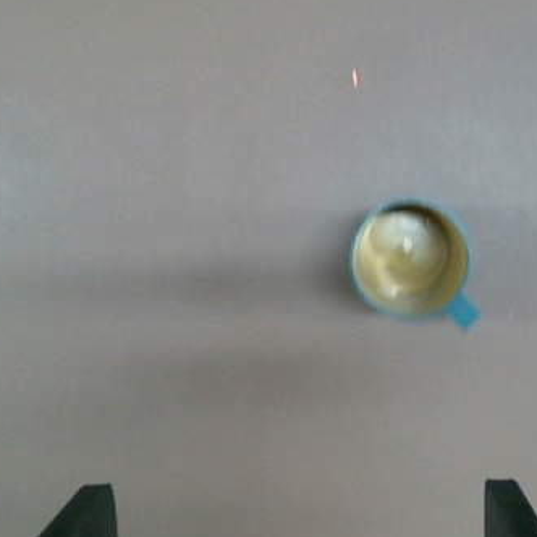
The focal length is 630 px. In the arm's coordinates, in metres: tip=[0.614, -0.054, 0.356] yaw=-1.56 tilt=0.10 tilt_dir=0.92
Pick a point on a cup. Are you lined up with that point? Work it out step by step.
Cup: pixel (411, 249)
Where the gripper would land: (358, 312)
Gap right in the picture ≈ 0.044 m
Gap up in the picture ≈ 0.052 m
Picture right, in the arm's axes = (cos(yaw), sin(yaw)) = (cos(-1.56), sin(-1.56)) = (0.011, -1.000)
Picture up, in the arm's axes = (-sin(yaw), cos(yaw)) = (1.000, 0.011)
Move = gap right * picture right + gap up * picture up = 0.044 * (0.011, -1.000) + 0.052 * (1.000, 0.011) = (0.052, -0.043) m
New position = tip + move = (0.614, -0.054) + (0.052, -0.043) = (0.666, -0.097) m
Distance to move = sqrt(0.052^2 + (-0.043)^2) = 0.067 m
Lined up (within 0.02 m)? 0.067 >= 0.02, so no
